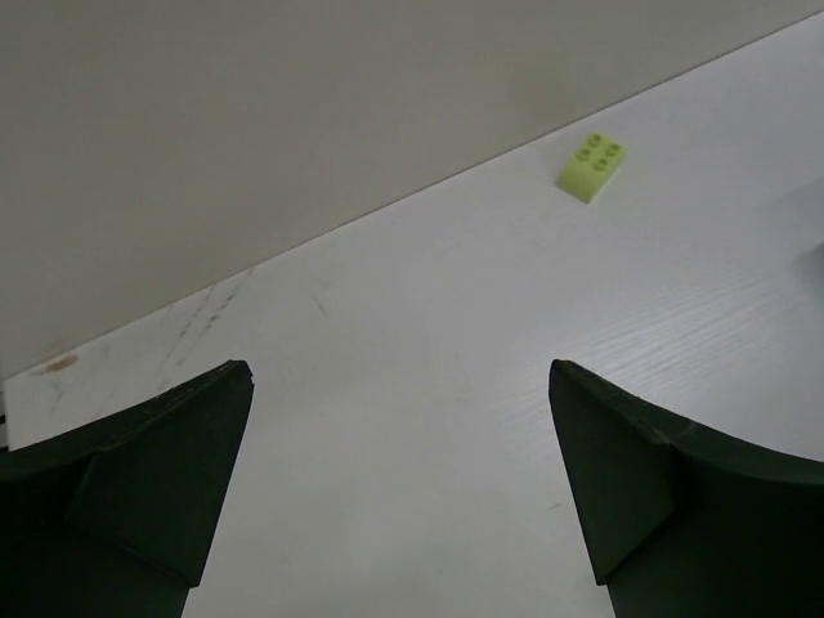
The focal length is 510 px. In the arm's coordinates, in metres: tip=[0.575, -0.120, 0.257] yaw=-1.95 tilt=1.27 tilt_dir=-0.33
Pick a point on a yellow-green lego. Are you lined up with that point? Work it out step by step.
Yellow-green lego: pixel (599, 157)
Where the gripper would land if lowered vertically: (460, 455)
Gap right in the picture ≈ 0.123 m
Gap up in the picture ≈ 0.222 m
Picture right, in the arm's axes = (cos(yaw), sin(yaw)) = (cos(-1.95), sin(-1.95)) = (-0.370, -0.929)
Picture up, in the arm's axes = (-sin(yaw), cos(yaw)) = (0.929, -0.370)
Move = gap right × picture right + gap up × picture up = 0.123 × (-0.370, -0.929) + 0.222 × (0.929, -0.370) = (0.161, -0.196) m
New position = tip + move = (0.575, -0.120) + (0.161, -0.196) = (0.736, -0.316) m
Length of the move = √(0.161² + (-0.196)²) = 0.254 m
Lined up (within 0.02 m)? 0.254 ≥ 0.02, so no
